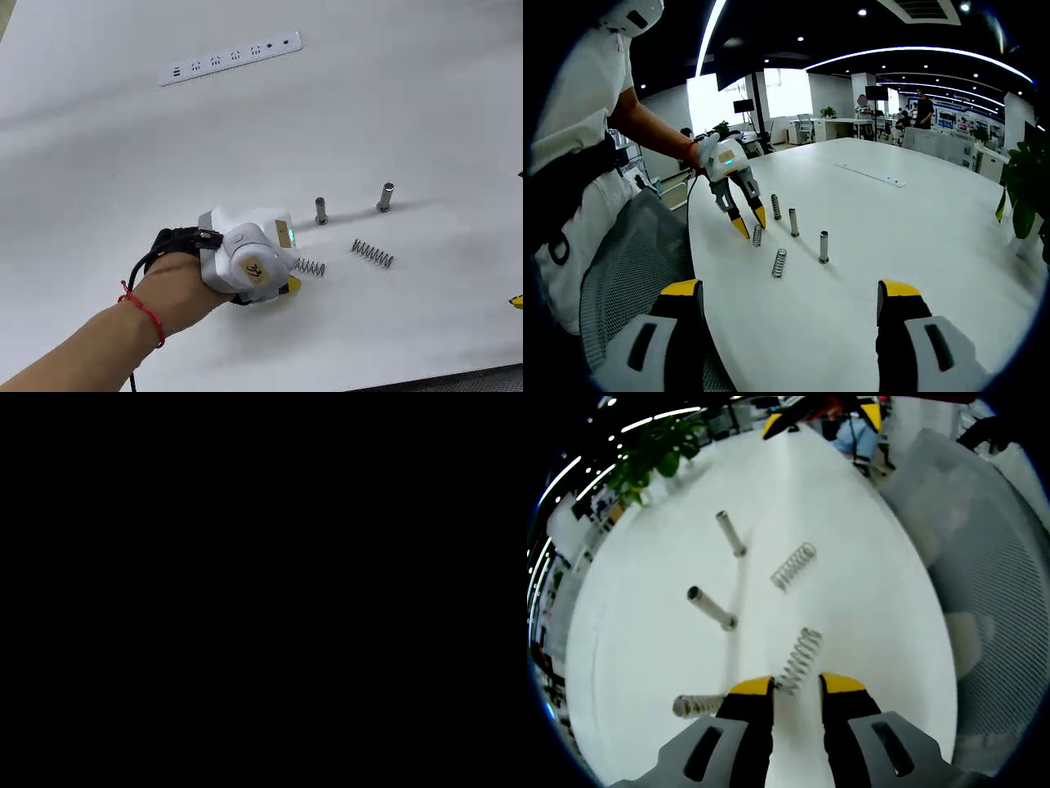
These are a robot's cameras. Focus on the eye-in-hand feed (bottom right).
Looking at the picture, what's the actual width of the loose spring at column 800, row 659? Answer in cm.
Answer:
Around 2.0 centimeters
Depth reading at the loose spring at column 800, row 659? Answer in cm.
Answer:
Around 12.9 centimeters
